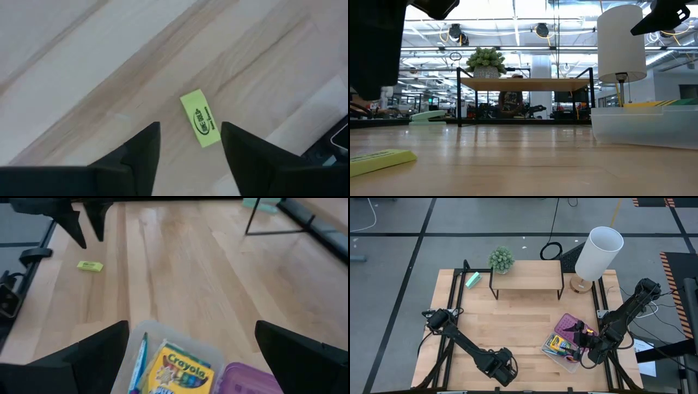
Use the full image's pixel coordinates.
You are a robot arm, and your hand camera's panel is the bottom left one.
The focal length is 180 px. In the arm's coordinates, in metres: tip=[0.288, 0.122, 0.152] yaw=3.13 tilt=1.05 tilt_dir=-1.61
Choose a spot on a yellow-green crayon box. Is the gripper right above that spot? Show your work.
Yellow-green crayon box: pixel (174, 372)
Going straight down, the gripper lands at: (179, 380)
Error right in the picture ≈ -0.006 m
Error up in the picture ≈ 0.008 m
Picture right, in the arm's axes = (cos(yaw), sin(yaw)) = (cos(3.13), sin(3.13)) = (-1.000, 0.012)
Picture up, in the arm's axes = (-sin(yaw), cos(yaw)) = (-0.012, -1.000)
Move = error right × picture right + error up × picture up = -0.006 × (-1.000, 0.012) + 0.008 × (-0.012, -1.000) = (0.006, -0.008) m
Target = tip + move = (0.288, 0.122) + (0.006, -0.008) = (0.294, 0.114) m
Length of the move = √(0.006² + (-0.008)²) = 0.010 m
Lined up (within 0.02 m)? 0.010 < 0.02, so yes
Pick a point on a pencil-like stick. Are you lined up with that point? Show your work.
Pencil-like stick: pixel (138, 362)
Going straight down, the gripper lands at: (179, 380)
Error right in the picture ≈ -0.054 m
Error up in the picture ≈ 0.030 m
Picture right, in the arm's axes = (cos(yaw), sin(yaw)) = (cos(3.13), sin(3.13)) = (-1.000, 0.012)
Picture up, in the arm's axes = (-sin(yaw), cos(yaw)) = (-0.012, -1.000)
Move = error right × picture right + error up × picture up = -0.054 × (-1.000, 0.012) + 0.030 × (-0.012, -1.000) = (0.054, -0.031) m
Target = tip + move = (0.288, 0.122) + (0.054, -0.031) = (0.342, 0.091) m
Length of the move = √(0.054² + (-0.031)²) = 0.062 m
Lined up (within 0.02 m)? 0.062 ≥ 0.02, so no
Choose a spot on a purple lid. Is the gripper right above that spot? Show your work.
Purple lid: pixel (250, 380)
Going straight down, the gripper lands at: (179, 380)
Error right in the picture ≈ 0.097 m
Error up in the picture ≈ 0.007 m
Picture right, in the arm's axes = (cos(yaw), sin(yaw)) = (cos(3.13), sin(3.13)) = (-1.000, 0.012)
Picture up, in the arm's axes = (-sin(yaw), cos(yaw)) = (-0.012, -1.000)
Move = error right × picture right + error up × picture up = 0.097 × (-1.000, 0.012) + 0.007 × (-0.012, -1.000) = (-0.097, -0.006) m
Target = tip + move = (0.288, 0.122) + (-0.097, -0.006) = (0.191, 0.116) m
Length of the move = √((-0.097)² + (-0.006)²) = 0.097 m
Lined up (within 0.02 m)? 0.097 ≥ 0.02, so no
